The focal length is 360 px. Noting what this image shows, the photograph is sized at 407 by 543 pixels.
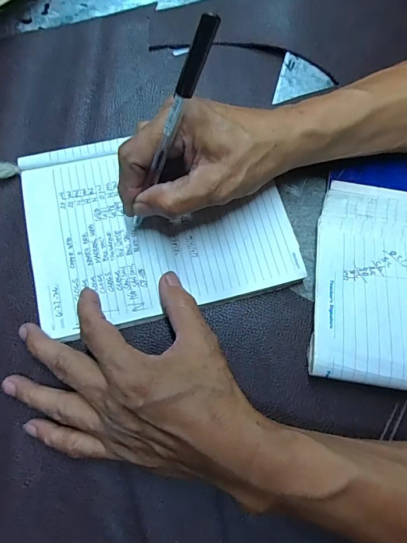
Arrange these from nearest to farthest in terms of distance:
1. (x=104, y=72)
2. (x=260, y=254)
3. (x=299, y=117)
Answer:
(x=299, y=117) < (x=260, y=254) < (x=104, y=72)

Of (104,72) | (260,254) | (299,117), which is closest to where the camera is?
(299,117)

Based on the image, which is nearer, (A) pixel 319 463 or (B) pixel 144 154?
(A) pixel 319 463

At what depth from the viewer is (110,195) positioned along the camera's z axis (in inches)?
11.28

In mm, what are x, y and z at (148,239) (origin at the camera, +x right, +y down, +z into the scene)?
(-43, -25, 278)

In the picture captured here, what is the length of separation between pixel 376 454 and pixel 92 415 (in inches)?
6.89

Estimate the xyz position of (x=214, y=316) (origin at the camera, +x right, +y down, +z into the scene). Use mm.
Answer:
(8, 34, 269)

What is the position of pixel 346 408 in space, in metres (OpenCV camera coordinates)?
(0.103, 0.099, 0.256)

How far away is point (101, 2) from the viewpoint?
344 millimetres

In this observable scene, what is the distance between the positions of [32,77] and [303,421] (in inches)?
14.36

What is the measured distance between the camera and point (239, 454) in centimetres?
19.9

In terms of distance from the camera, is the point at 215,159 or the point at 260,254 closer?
the point at 215,159

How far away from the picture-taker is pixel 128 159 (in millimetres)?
225

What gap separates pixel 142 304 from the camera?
10.38 inches

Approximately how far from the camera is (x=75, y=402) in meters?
0.232

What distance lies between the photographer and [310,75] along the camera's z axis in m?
0.321

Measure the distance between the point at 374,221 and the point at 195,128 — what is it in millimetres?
161

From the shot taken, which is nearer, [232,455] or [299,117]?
[232,455]

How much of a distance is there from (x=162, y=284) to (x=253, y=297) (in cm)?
7.1

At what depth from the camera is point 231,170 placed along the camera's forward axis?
22.9 cm

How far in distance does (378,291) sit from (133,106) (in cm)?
25.5

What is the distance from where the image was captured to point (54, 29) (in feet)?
1.103

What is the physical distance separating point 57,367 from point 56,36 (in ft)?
0.996
